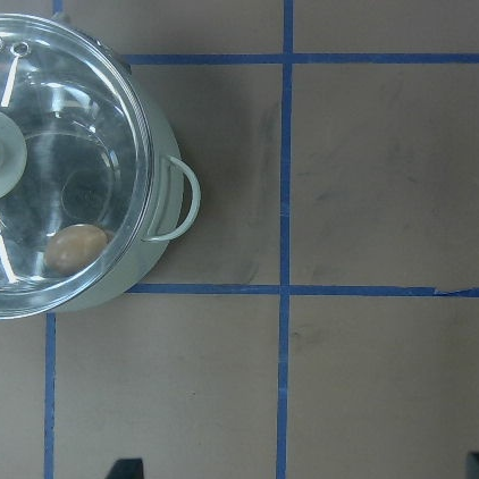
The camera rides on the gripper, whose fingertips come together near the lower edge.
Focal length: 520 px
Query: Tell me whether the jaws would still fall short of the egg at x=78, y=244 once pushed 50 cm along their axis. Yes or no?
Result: no
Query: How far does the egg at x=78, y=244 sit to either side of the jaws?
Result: left: 6.9 in
